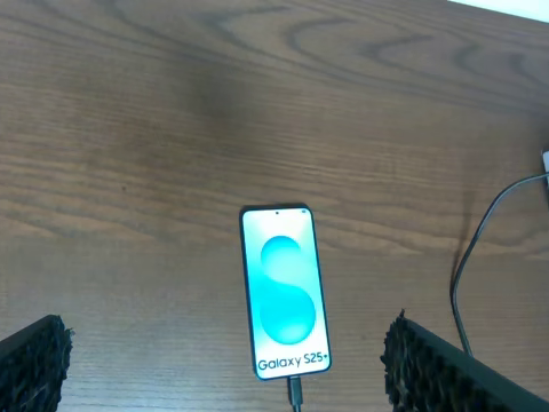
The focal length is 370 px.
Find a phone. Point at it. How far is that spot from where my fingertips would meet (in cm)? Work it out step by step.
Where the fingertips would meet: pixel (226, 338), depth ~ 9.5 cm
Phone: pixel (285, 295), depth ~ 35.3 cm
Ahead = object depth - fingertip depth = 35.3 - 9.5 = 25.8 cm
Right of the fingertips ~ 5.3 cm
Down from the fingertips ~ 5.1 cm
Straight-line distance = sqrt(ahead**2 + right**2 + down**2) = sqrt(25.8**2 + 5.3**2 + 5.1**2) = 26.8 cm
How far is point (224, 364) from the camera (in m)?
0.334
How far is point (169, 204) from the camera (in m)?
0.355
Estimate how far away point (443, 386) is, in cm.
7.2
